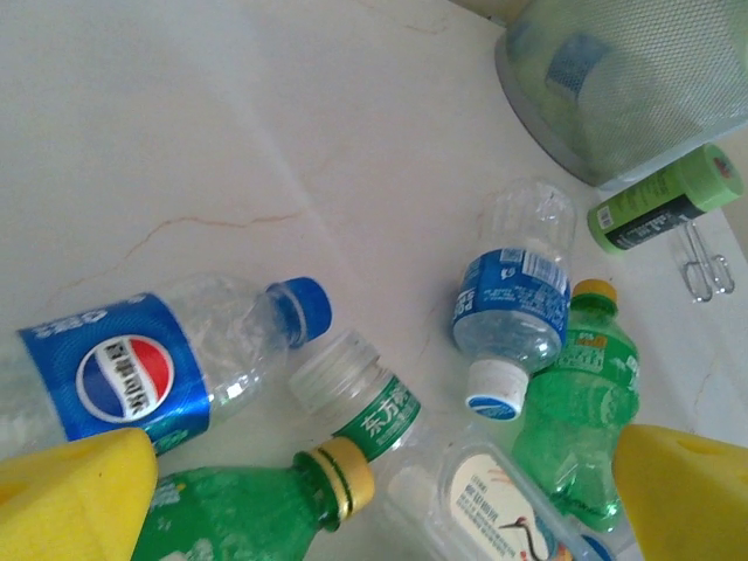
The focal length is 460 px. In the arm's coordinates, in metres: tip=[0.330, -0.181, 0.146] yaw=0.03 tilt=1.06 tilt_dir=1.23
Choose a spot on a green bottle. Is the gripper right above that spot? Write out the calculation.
Green bottle: at (212, 513)
Spot straight below the gripper: (254, 483)
Gap right in the picture: about -0.015 m
Gap up in the picture: about -0.010 m
Picture right, in the arm's axes = (cos(yaw), sin(yaw)) = (cos(0.03), sin(0.03)) = (1.000, 0.030)
Picture up, in the arm's axes = (-sin(yaw), cos(yaw)) = (-0.030, 1.000)
Move = gap right * picture right + gap up * picture up = -0.015 * (1.000, 0.030) + (-0.010) * (-0.030, 1.000) = (-0.015, -0.010) m
Target = tip + move = (0.330, -0.181) + (-0.015, -0.010) = (0.315, -0.191) m
Distance to move = sqrt((-0.015)^2 + (-0.010)^2) = 0.018 m
Lined up (within 0.02 m)? 0.018 < 0.02, so yes
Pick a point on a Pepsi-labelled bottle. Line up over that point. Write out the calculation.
Pepsi-labelled bottle: at (167, 361)
Spot straight below the gripper: (254, 483)
Gap right in the picture: about -0.036 m
Gap up in the picture: about 0.035 m
Picture right, in the arm's axes = (cos(yaw), sin(yaw)) = (cos(0.03), sin(0.03)) = (1.000, 0.030)
Picture up, in the arm's axes = (-sin(yaw), cos(yaw)) = (-0.030, 1.000)
Move = gap right * picture right + gap up * picture up = -0.036 * (1.000, 0.030) + 0.035 * (-0.030, 1.000) = (-0.037, 0.034) m
Target = tip + move = (0.330, -0.181) + (-0.037, 0.034) = (0.293, -0.147) m
Distance to move = sqrt((-0.037)^2 + 0.034^2) = 0.050 m
Already lined up (within 0.02 m)? 0.050 >= 0.02, so no
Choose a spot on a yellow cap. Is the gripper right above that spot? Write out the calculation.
Yellow cap: at (339, 456)
Spot straight below the gripper: (254, 483)
Gap right in the picture: about 0.034 m
Gap up in the picture: about 0.012 m
Picture right, in the arm's axes = (cos(yaw), sin(yaw)) = (cos(0.03), sin(0.03)) = (1.000, 0.030)
Picture up, in the arm's axes = (-sin(yaw), cos(yaw)) = (-0.030, 1.000)
Move = gap right * picture right + gap up * picture up = 0.034 * (1.000, 0.030) + 0.012 * (-0.030, 1.000) = (0.034, 0.013) m
Target = tip + move = (0.330, -0.181) + (0.034, 0.013) = (0.364, -0.168) m
Distance to move = sqrt(0.034^2 + 0.013^2) = 0.036 m
Lined up (within 0.02 m)? 0.036 >= 0.02, so no
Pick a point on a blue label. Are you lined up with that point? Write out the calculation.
Blue label: at (118, 367)
Spot straight below the gripper: (254, 483)
Gap right in the picture: about -0.050 m
Gap up in the picture: about 0.031 m
Picture right, in the arm's axes = (cos(yaw), sin(yaw)) = (cos(0.03), sin(0.03)) = (1.000, 0.030)
Picture up, in the arm's axes = (-sin(yaw), cos(yaw)) = (-0.030, 1.000)
Move = gap right * picture right + gap up * picture up = -0.050 * (1.000, 0.030) + 0.031 * (-0.030, 1.000) = (-0.051, 0.029) m
Target = tip + move = (0.330, -0.181) + (-0.051, 0.029) = (0.279, -0.152) m
Distance to move = sqrt((-0.051)^2 + 0.029^2) = 0.059 m
Lined up (within 0.02 m)? 0.059 >= 0.02, so no
